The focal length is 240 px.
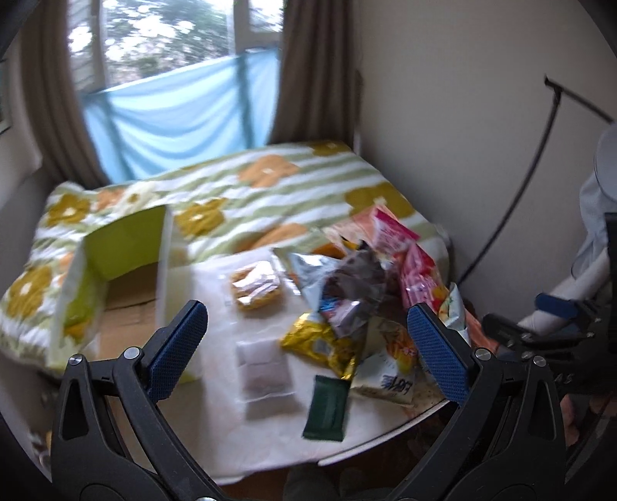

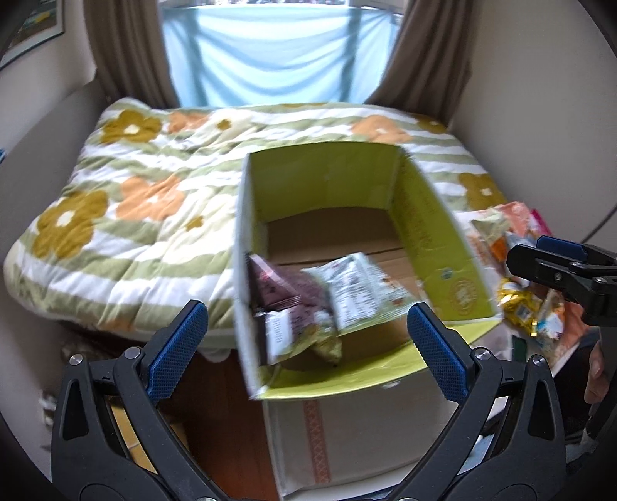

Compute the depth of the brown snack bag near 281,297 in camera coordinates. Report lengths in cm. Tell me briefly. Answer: It's roughly 22.1 cm from the lens.
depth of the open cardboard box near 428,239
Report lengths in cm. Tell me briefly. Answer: Roughly 31.5 cm from the viewpoint.
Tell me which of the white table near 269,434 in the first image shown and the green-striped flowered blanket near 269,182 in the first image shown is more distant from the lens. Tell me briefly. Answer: The green-striped flowered blanket is the more distant one.
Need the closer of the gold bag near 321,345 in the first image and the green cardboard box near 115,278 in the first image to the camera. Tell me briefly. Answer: The gold bag.
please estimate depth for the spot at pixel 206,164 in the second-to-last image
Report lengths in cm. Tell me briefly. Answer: About 119.1 cm.
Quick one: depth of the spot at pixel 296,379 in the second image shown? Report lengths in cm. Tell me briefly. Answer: Somewhere near 23.1 cm.
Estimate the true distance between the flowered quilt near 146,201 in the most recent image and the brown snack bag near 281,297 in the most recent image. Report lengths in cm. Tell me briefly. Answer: Around 69.7 cm.
